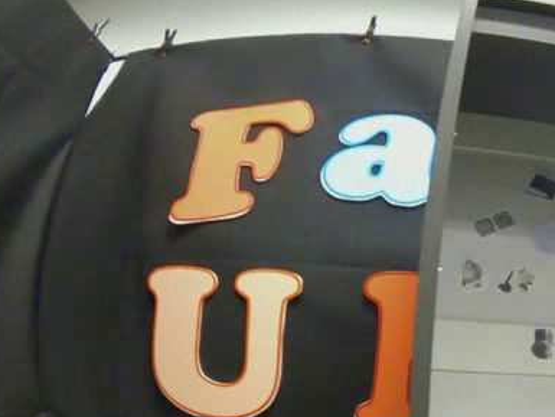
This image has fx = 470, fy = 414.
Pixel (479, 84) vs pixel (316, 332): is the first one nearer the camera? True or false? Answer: true
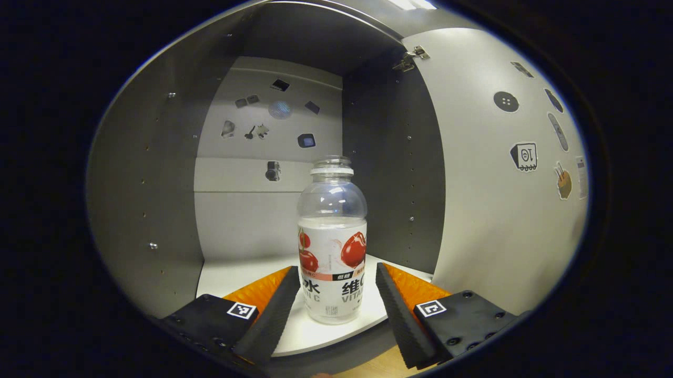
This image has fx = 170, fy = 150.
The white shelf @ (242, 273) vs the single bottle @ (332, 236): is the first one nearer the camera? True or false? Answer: false
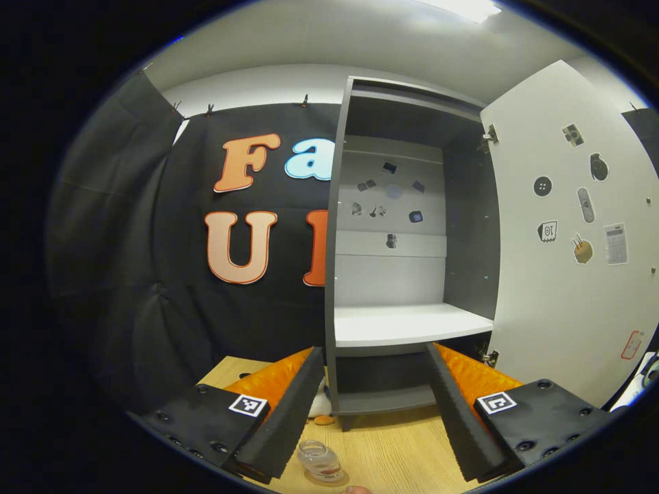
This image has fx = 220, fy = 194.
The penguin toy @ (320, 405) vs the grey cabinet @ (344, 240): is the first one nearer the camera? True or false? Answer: true
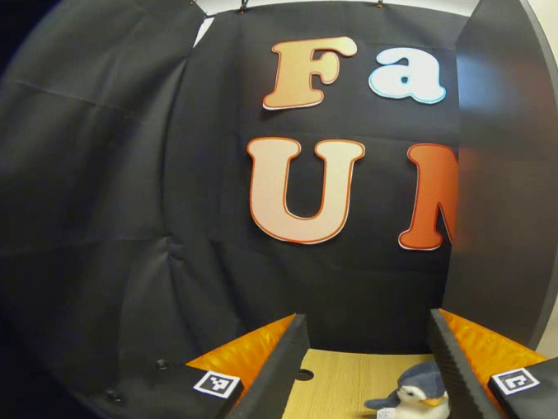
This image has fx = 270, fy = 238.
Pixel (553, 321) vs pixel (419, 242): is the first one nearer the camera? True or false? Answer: true
